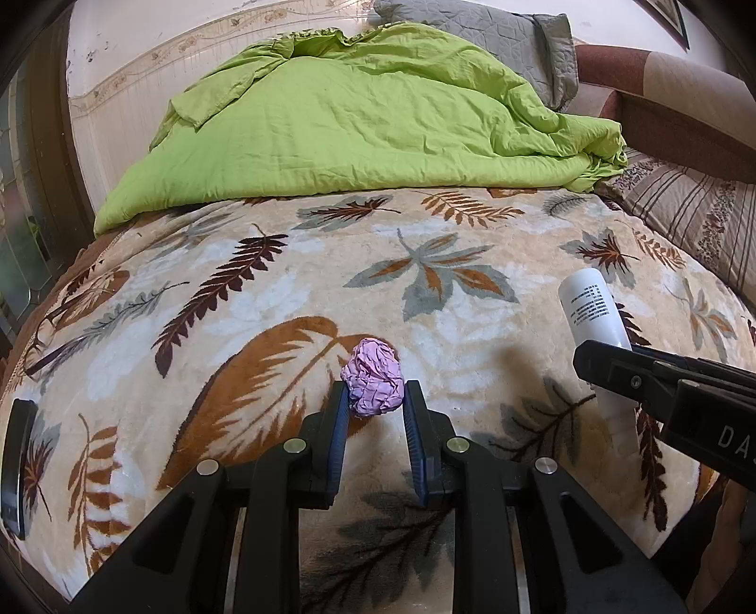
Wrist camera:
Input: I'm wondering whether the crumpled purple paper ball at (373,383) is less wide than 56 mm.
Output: yes
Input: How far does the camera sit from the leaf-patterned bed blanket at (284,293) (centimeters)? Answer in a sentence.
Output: From the viewpoint of this photo, the leaf-patterned bed blanket at (284,293) is 25.1 cm away.
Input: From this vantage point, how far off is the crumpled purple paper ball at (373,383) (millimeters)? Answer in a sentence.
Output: The crumpled purple paper ball at (373,383) appears at a camera distance of 110 mm.
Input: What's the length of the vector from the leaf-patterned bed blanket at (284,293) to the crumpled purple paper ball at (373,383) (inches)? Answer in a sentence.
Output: The segment joining the leaf-patterned bed blanket at (284,293) and the crumpled purple paper ball at (373,383) has a length of 6.6 in.
